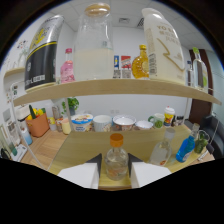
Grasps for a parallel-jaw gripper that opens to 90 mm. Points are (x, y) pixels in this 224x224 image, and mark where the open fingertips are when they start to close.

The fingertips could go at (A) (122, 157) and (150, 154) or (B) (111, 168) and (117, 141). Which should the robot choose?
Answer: B

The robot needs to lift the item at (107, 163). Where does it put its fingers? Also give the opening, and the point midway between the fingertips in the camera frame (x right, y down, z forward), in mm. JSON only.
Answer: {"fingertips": [[102, 154], [131, 154]], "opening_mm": 43, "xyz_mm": [8, 62, 116]}

